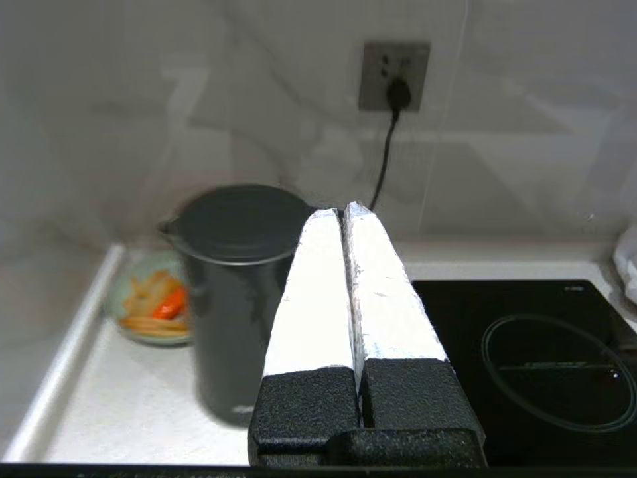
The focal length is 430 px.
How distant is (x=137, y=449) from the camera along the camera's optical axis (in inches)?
17.71

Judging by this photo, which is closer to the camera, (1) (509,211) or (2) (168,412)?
(2) (168,412)

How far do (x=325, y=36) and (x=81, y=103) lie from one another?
12.81 inches

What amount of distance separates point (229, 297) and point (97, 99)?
372 mm

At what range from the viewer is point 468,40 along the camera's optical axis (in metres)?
0.567

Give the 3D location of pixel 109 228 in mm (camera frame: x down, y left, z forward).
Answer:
(-16, 321, 653)

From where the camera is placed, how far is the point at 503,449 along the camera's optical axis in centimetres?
47.6

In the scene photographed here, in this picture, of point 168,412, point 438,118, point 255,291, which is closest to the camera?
point 255,291

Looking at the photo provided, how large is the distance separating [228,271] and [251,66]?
1.052ft

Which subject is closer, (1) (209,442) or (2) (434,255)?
(1) (209,442)

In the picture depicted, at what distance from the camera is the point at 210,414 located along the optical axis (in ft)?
1.611

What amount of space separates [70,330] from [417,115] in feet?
1.774

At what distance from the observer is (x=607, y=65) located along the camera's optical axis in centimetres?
60.4

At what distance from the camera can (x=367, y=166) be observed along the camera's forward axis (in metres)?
0.658

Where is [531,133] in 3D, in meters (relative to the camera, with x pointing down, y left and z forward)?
(-0.157, -0.317, 0.652)

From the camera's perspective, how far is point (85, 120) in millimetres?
558

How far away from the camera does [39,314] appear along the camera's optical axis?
448 mm
